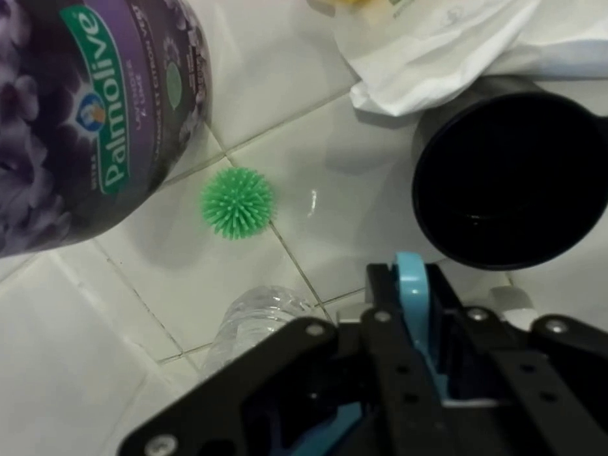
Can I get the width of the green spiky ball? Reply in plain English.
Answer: The green spiky ball has a width of 3.7 cm.
